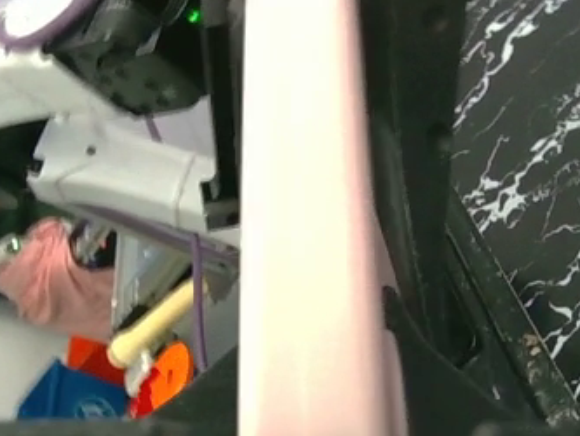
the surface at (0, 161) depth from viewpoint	0.504 m.
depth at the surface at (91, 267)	1.411 m.
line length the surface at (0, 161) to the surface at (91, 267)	0.938 m.
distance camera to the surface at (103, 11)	0.315 m.
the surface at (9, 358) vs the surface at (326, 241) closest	The surface at (326, 241).
